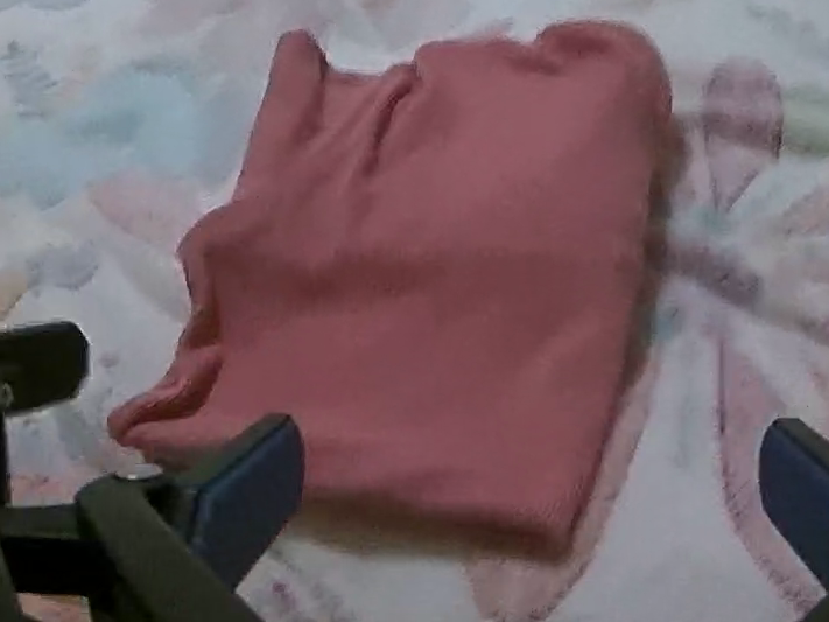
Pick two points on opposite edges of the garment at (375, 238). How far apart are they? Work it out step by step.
Real size: about 18.1 cm
Opposite edges: (232, 198), (636, 312)
Size in pixels = sqrt((636 - 232)^2 + (312 - 198)^2) = 420 px
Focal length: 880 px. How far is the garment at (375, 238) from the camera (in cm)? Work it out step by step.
Depth = focal length * real size / size in pixels = 880 * 18.1 / 420 = 37.9 cm
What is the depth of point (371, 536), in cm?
28.8
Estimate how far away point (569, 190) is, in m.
0.371
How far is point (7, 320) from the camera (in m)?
0.373
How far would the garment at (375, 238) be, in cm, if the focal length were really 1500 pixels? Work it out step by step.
Depth = focal length * real size / size in pixels = 1500 * 18.1 / 420 = 64.6 cm
